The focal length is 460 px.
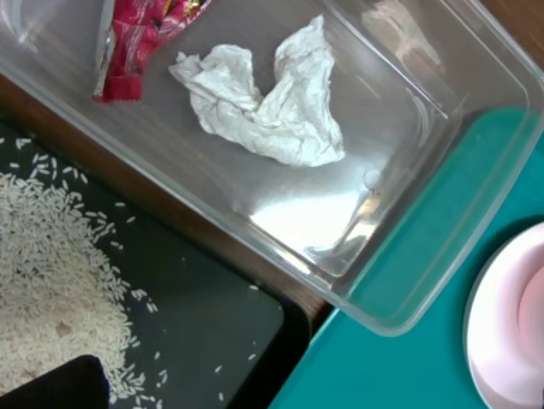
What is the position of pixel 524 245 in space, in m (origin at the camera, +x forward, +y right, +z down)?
(0.355, 0.209, 0.034)

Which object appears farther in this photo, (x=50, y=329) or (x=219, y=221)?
(x=50, y=329)

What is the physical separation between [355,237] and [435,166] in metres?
0.08

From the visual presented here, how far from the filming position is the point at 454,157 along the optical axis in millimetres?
341

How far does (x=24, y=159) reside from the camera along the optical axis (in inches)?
12.09

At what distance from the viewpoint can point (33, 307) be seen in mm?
309

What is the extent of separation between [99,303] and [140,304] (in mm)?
25

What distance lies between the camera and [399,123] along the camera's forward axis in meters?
0.35

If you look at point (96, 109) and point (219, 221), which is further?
point (96, 109)

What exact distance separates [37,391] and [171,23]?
10.29 inches

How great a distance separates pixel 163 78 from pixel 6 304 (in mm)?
175

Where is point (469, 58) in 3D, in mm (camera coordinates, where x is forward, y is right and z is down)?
(290, 130, -96)

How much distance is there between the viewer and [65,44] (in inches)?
12.29

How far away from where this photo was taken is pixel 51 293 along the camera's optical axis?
0.31 m

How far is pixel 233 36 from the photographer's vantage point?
326 mm

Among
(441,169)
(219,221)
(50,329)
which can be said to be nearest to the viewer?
(219,221)

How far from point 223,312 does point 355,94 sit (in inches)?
7.36

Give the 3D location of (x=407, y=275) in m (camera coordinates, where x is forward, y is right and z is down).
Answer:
(0.279, 0.085, 0.044)

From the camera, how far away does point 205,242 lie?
33.0 cm

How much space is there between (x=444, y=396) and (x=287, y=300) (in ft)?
0.53

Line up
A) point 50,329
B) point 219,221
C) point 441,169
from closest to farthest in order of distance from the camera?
point 219,221, point 50,329, point 441,169

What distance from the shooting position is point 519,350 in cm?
36.3

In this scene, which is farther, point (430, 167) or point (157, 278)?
point (430, 167)
